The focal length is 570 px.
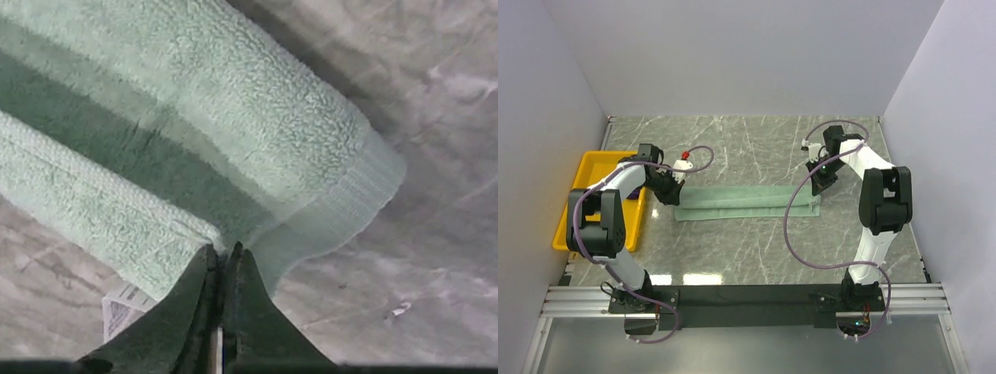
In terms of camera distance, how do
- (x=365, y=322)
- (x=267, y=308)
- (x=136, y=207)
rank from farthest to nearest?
(x=365, y=322) → (x=136, y=207) → (x=267, y=308)

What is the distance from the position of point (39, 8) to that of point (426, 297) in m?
0.150

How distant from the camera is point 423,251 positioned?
178mm

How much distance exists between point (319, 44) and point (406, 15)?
2.3cm

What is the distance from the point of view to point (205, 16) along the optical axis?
14.8 cm

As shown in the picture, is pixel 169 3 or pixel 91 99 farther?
pixel 91 99

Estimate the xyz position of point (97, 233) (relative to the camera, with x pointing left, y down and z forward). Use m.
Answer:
(0.051, 0.016, 0.190)

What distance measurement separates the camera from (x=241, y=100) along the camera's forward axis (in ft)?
0.510

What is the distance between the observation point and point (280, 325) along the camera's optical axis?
9.2 centimetres

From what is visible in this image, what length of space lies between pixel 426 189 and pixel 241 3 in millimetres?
74

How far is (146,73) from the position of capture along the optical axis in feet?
0.533

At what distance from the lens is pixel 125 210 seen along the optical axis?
0.179m

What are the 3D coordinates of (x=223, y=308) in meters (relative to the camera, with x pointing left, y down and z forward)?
(0.005, 0.023, 0.106)

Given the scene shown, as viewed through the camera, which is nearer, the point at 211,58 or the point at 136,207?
the point at 211,58

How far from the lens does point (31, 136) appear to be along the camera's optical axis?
0.175 meters

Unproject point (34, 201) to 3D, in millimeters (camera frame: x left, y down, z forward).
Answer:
(74, 5, 195)

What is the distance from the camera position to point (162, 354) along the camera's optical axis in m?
0.080

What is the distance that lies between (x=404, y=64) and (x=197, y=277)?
0.076 meters

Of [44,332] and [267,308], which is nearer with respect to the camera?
[267,308]

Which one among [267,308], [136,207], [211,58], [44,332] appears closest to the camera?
[267,308]

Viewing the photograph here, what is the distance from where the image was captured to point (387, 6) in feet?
0.452
